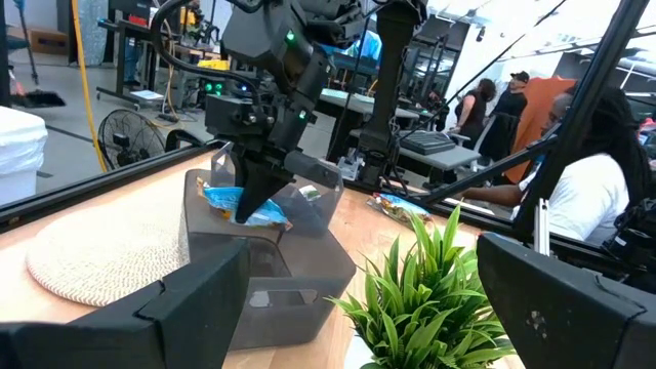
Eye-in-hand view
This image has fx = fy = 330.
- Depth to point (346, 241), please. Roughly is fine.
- 52 cm
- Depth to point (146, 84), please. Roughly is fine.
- 467 cm
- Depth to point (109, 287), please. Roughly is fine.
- 30 cm
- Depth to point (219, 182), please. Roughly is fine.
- 40 cm
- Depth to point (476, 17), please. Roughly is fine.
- 385 cm
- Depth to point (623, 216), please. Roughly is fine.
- 76 cm
